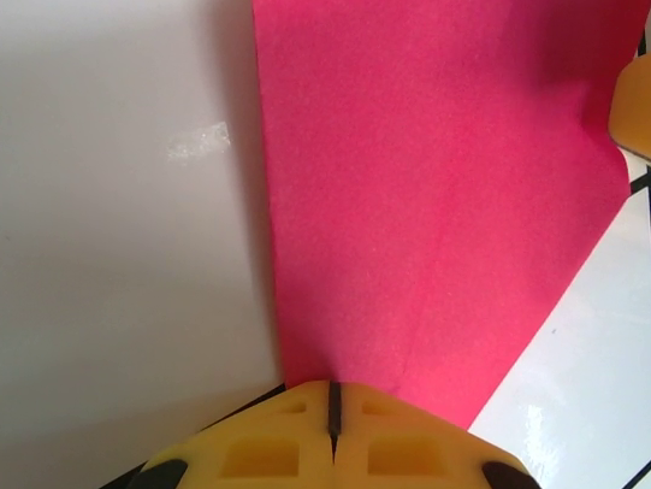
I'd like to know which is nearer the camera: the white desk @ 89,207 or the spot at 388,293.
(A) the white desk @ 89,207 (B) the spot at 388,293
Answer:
(A) the white desk @ 89,207
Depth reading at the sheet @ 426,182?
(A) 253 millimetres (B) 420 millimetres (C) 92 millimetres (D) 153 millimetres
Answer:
(C) 92 millimetres
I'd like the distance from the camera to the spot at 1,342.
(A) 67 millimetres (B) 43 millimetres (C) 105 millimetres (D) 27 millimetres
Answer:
(A) 67 millimetres
